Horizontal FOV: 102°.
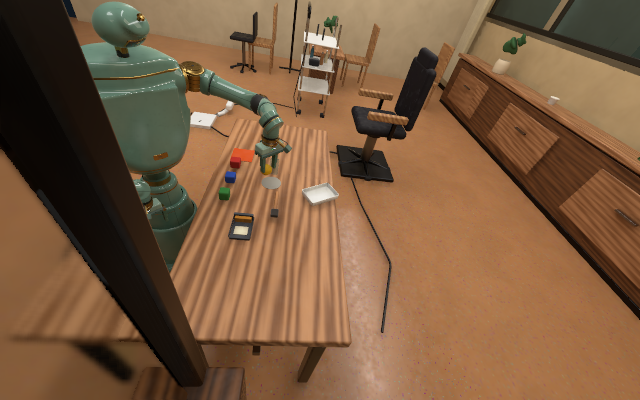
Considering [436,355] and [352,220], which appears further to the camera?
[352,220]

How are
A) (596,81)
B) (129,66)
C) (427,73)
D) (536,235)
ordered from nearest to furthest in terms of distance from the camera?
(129,66)
(427,73)
(536,235)
(596,81)

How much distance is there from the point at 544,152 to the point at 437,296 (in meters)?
2.524

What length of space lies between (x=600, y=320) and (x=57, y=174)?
3.358 metres

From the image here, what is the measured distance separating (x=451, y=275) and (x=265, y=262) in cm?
179.1

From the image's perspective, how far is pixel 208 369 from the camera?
2.990 feet

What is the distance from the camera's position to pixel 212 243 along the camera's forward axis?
1134 mm

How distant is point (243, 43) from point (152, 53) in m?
4.301

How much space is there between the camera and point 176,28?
17.942 ft

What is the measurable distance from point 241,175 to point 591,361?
9.052 ft

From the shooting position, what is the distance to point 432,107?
523.0 cm

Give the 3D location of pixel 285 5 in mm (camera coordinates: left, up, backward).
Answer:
(697, 3928, -5273)

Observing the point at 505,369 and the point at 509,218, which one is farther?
the point at 509,218

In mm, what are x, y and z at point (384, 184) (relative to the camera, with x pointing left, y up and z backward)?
(-746, 179, -3019)

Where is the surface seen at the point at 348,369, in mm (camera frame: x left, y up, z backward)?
(-171, -1018, -1569)

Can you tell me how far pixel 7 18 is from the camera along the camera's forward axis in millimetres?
183

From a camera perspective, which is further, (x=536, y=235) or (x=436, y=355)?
(x=536, y=235)

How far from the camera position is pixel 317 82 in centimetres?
402.2

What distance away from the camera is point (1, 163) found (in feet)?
0.725

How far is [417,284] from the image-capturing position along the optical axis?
209.7 centimetres

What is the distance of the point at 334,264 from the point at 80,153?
1012 millimetres

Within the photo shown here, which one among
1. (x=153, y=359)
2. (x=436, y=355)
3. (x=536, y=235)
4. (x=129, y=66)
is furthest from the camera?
(x=536, y=235)

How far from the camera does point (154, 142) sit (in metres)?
1.106
